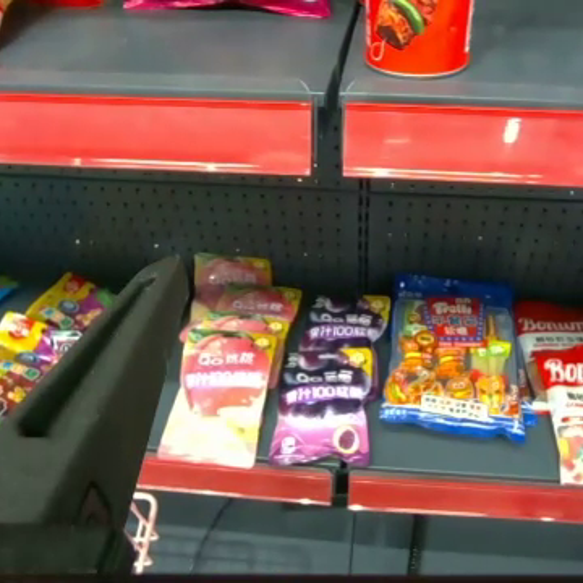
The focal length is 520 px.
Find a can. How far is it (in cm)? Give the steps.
Location: (418, 29)
Opposite edges: (366, 38), (468, 38)
Span in the image = 468 - 366 = 102 px
Actual span ≈ 6.0 cm
Depth = focal length * actual span / span in the image = 520 * 6.0 / 102 = 30.6 cm
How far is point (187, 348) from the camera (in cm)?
64.7
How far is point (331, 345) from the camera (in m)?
0.68
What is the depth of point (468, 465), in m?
0.57
